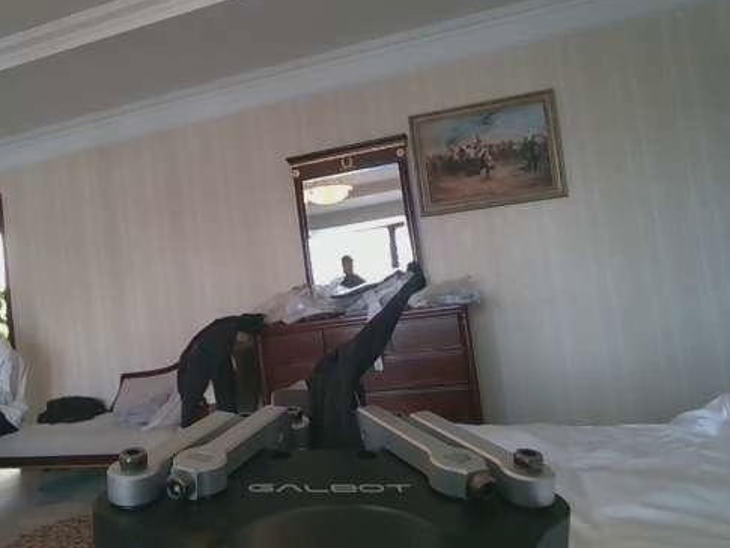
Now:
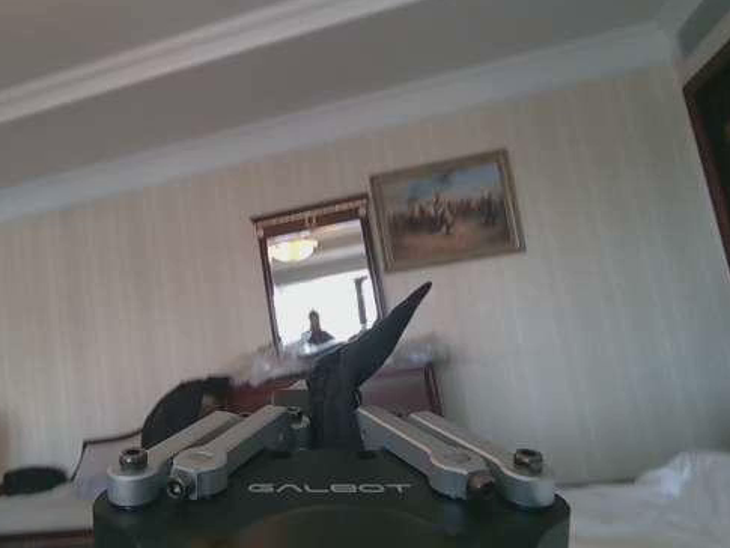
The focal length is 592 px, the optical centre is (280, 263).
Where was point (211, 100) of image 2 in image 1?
[248, 36]
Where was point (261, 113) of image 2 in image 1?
[298, 50]
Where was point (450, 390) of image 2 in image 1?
[483, 333]
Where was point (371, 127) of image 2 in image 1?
[411, 65]
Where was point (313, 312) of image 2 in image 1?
[347, 256]
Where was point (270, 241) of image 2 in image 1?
[305, 183]
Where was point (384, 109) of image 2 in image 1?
[426, 46]
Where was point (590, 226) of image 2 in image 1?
[638, 171]
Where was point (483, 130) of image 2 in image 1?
[530, 68]
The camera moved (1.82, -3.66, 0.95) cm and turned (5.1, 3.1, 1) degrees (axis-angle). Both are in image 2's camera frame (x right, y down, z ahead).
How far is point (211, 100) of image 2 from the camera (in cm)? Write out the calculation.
Same point in image 1: (248, 36)
Lens distortion: small
Corrected for the turn = (248, 36) rotated by (-5.1, -3.1, -1) degrees = (214, 95)
Disparity in y = 95 − 100 = -5 px, too small to triangulate
Depth ≈ 341.8 cm
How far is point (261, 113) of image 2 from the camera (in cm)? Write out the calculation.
Same point in image 1: (298, 50)
Lens distortion: small
Corrected for the turn = (298, 50) rotated by (-5.1, -3.1, -1) degrees = (263, 108)
Disparity in y = 108 − 113 = -5 px, too small to triangulate
Depth ≈ 370.8 cm
